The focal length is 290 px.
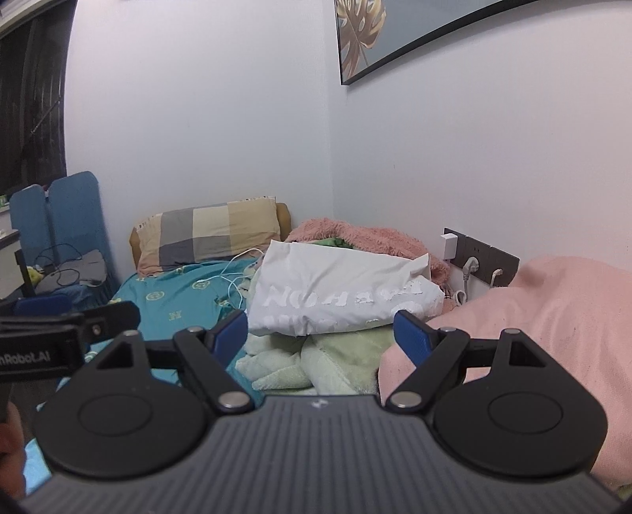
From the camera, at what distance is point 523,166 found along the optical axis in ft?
1.359

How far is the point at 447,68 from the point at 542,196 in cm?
37.1

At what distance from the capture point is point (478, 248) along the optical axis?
56.4 centimetres

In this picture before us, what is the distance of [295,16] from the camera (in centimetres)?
118.1

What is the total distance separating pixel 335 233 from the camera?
2.057ft

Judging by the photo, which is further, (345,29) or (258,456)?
(345,29)

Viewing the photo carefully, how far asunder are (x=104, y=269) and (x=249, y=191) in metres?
0.851

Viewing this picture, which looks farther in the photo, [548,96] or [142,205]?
[142,205]

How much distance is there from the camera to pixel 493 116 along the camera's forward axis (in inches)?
17.86

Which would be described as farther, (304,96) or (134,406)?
(304,96)

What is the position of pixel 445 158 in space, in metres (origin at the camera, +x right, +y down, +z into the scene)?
(0.296, -0.210, 0.634)

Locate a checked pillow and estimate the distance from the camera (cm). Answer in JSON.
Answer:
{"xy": [209, 233], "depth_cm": 119.8}

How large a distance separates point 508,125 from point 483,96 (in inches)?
3.46

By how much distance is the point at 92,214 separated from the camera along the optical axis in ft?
3.967

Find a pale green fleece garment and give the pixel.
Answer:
(340,356)

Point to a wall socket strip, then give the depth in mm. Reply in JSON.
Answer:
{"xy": [482, 257], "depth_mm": 551}

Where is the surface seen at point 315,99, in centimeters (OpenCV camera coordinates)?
(-2.8, -73.6, 134.1)

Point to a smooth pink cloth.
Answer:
(533, 316)

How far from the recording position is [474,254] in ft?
1.887

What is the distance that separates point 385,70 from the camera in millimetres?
809

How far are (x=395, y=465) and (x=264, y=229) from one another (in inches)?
49.77

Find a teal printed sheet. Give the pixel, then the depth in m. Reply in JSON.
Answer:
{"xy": [178, 297], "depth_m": 0.913}
